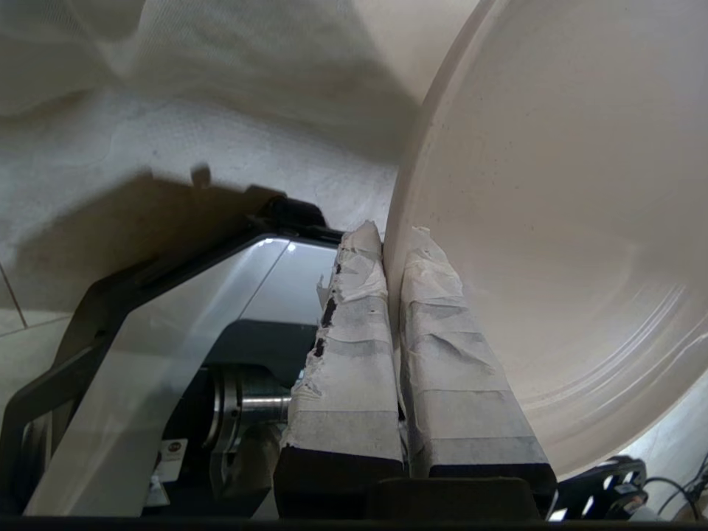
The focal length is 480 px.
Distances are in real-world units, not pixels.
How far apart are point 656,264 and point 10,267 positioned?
0.665 meters

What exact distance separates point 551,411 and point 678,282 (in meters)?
0.079

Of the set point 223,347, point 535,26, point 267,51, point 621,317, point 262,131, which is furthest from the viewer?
point 262,131

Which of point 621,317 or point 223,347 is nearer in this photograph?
point 621,317

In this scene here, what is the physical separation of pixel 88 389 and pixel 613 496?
596 millimetres

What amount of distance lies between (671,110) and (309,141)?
57.9 centimetres

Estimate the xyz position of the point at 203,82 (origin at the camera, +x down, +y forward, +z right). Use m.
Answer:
(-0.072, 0.188, -0.059)

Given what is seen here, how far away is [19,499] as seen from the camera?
0.470 meters

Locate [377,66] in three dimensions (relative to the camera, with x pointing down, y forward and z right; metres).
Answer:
(-0.072, 0.175, 0.008)

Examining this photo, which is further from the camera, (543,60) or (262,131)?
(262,131)

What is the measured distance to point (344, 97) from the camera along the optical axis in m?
0.190

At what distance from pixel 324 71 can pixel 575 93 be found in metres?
0.087

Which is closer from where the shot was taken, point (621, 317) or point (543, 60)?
point (543, 60)

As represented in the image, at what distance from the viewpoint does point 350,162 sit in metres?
0.758

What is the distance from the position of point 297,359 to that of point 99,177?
33.7cm

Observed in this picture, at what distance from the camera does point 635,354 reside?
0.204m

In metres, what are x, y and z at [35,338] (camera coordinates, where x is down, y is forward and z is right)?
(0.097, 0.624, -0.422)

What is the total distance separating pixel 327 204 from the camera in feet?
2.518

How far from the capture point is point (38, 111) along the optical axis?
0.532 metres

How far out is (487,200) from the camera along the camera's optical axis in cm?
15.4

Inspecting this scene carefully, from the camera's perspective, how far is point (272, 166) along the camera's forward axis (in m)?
0.697

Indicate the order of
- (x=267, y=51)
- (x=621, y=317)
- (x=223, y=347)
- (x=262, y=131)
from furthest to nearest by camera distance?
(x=262, y=131)
(x=223, y=347)
(x=621, y=317)
(x=267, y=51)

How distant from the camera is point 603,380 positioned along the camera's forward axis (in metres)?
0.201
